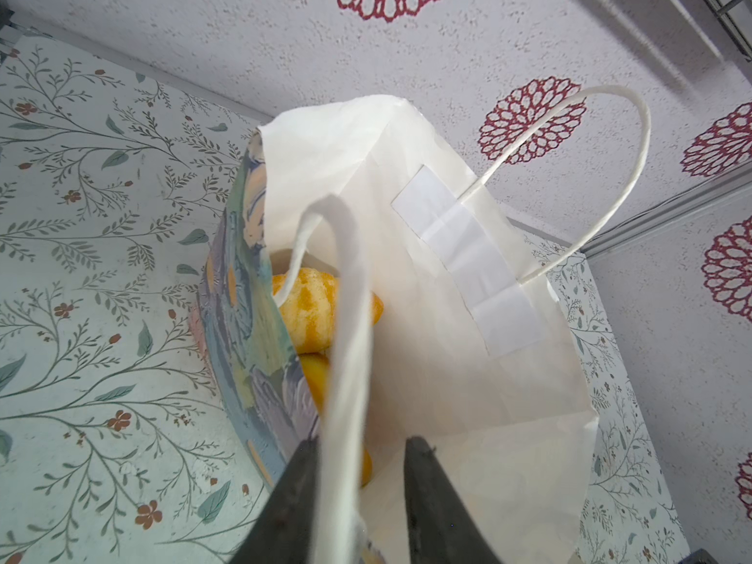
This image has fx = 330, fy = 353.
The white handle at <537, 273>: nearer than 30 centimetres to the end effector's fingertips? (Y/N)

Y

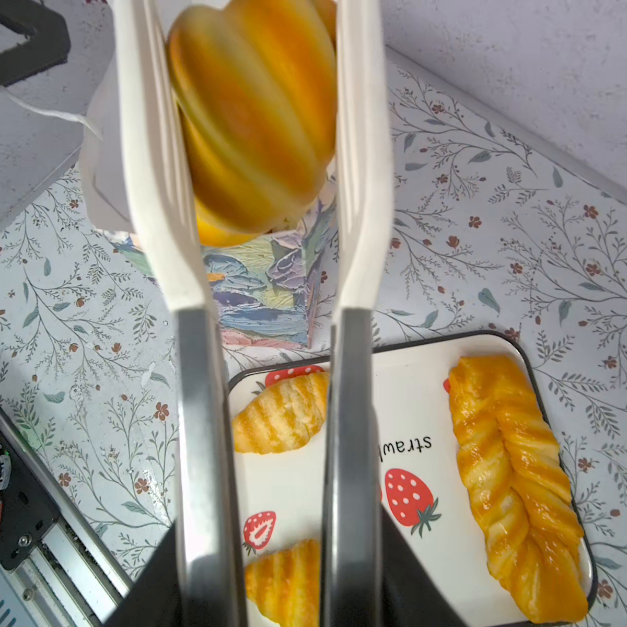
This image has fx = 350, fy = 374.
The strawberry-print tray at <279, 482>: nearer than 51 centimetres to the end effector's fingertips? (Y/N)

Y

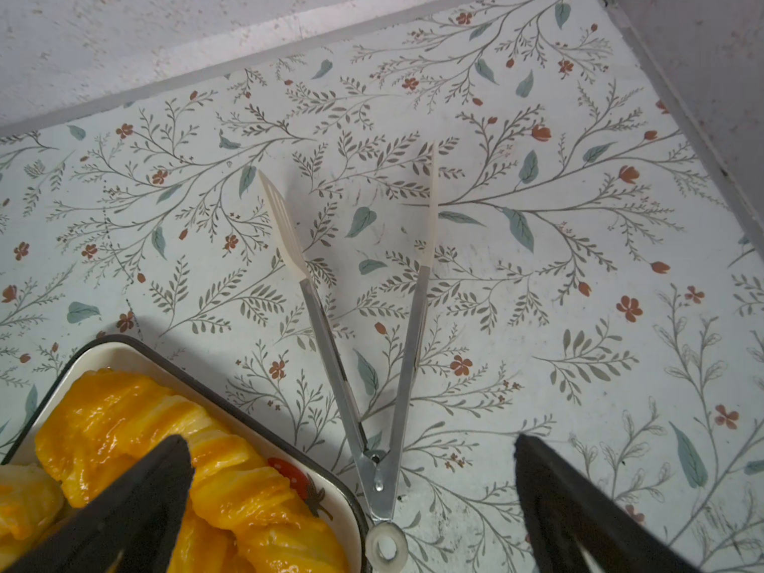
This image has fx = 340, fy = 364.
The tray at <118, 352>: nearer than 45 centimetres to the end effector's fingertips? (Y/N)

Y

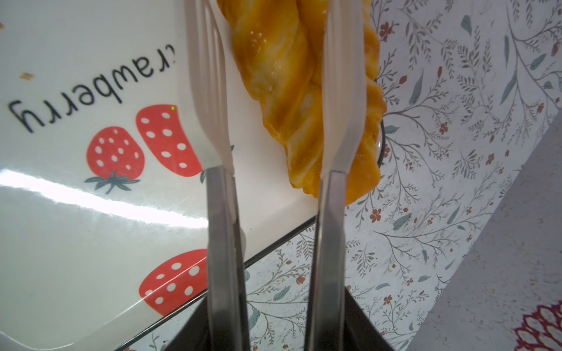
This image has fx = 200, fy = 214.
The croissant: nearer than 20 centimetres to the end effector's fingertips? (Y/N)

Y

